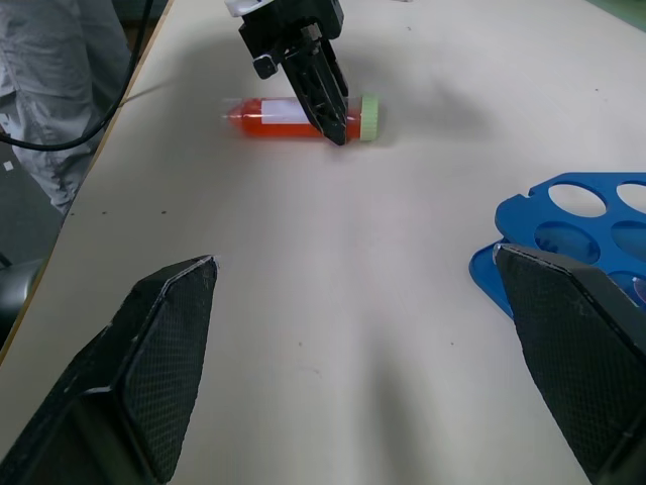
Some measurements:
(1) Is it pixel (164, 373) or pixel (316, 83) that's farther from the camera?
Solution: Pixel (316, 83).
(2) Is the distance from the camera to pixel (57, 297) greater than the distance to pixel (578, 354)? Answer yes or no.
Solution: Yes.
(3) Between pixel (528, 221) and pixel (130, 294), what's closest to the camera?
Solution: Pixel (130, 294).
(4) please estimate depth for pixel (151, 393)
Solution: 0.064 meters.
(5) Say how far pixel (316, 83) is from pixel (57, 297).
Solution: 0.185 meters.
